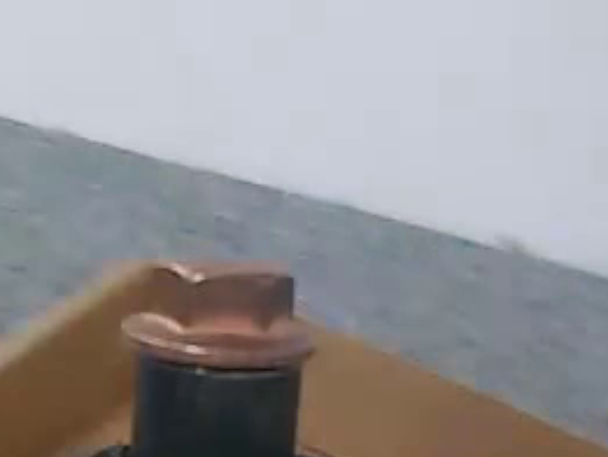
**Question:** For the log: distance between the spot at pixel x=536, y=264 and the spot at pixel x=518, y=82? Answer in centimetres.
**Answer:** 7.0 centimetres

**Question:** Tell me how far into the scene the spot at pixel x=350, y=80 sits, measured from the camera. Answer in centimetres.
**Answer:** Around 39.8 centimetres.

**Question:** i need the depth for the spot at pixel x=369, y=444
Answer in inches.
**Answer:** I'd say 11.0 inches.

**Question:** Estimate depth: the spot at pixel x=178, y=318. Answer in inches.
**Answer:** Estimated at 4.5 inches.

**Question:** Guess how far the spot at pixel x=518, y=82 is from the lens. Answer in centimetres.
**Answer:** The spot at pixel x=518, y=82 sits about 38.3 centimetres away.

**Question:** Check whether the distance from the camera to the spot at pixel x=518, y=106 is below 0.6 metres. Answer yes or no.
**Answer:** yes

